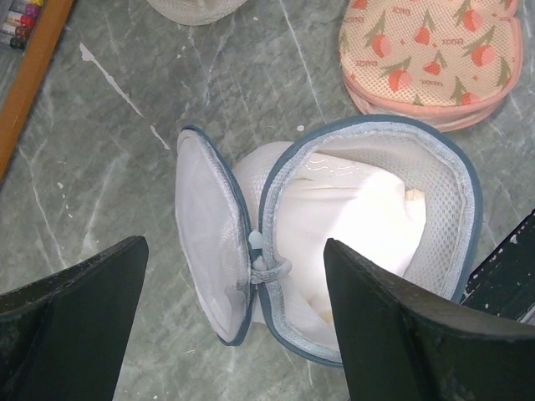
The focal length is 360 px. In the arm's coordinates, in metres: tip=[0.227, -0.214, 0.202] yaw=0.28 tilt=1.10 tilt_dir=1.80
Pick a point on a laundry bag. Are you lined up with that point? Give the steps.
Laundry bag: at (431, 50)
Spot straight below the gripper: (230, 254)
Gap right in the image: about 0.208 m
Gap up in the image: about 0.221 m
Image right, in the arm's axes = (cos(yaw), sin(yaw)) = (cos(0.28), sin(0.28)) = (0.961, 0.276)
Image up, in the arm's axes = (-sin(yaw), cos(yaw)) = (-0.276, 0.961)
Move = gap right * image right + gap up * image up = 0.208 * (0.961, 0.276) + 0.221 * (-0.276, 0.961) = (0.139, 0.270) m
New position = tip + move = (0.227, -0.214) + (0.139, 0.270) = (0.366, 0.056) m
Distance to move = sqrt(0.139^2 + 0.270^2) = 0.304 m
Lined up (within 0.02 m)? 0.304 >= 0.02, so no
